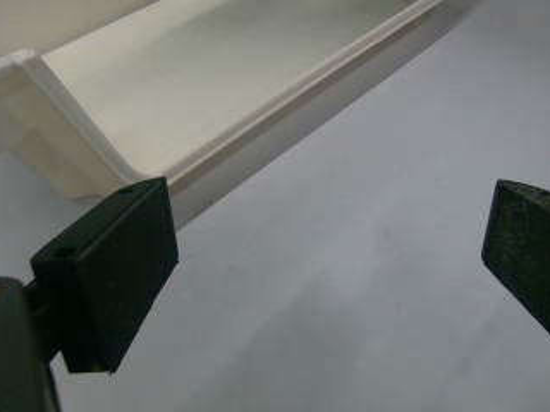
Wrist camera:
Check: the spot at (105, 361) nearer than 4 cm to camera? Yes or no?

No.

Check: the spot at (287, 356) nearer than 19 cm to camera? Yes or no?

Yes.

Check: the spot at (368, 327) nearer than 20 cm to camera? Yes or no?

Yes.

